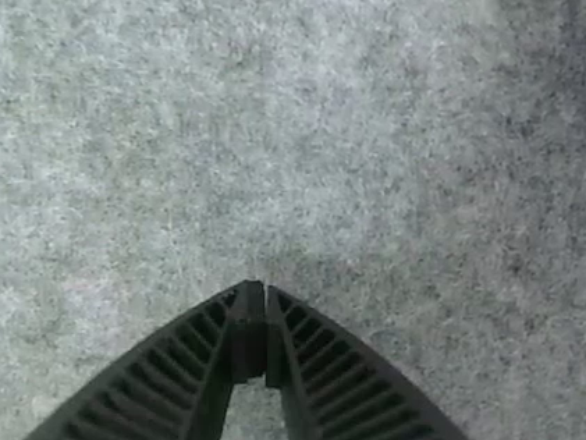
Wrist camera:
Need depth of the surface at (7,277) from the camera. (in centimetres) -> It's roughly 13.5 cm from the lens.
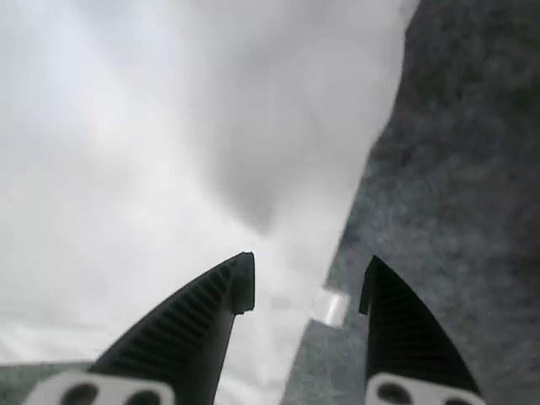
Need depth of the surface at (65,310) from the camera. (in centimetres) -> It's roughly 18.1 cm from the lens.
